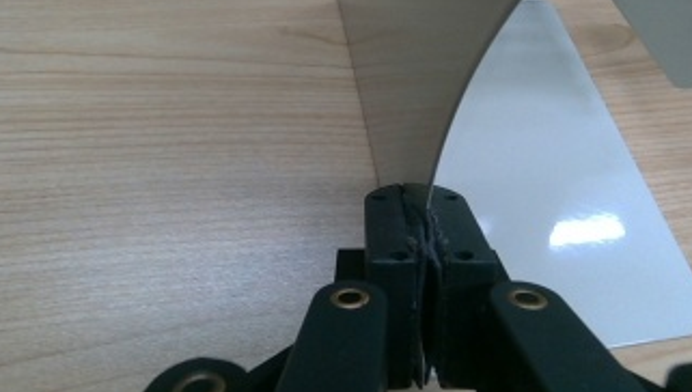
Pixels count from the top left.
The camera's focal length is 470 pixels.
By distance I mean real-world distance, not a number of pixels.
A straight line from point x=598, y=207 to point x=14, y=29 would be 188 millimetres long.
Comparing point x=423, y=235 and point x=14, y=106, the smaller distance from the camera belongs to point x=423, y=235.
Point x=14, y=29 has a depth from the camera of 149 millimetres.
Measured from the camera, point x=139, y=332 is 107 millimetres away.
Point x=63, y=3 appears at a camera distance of 157 millimetres.
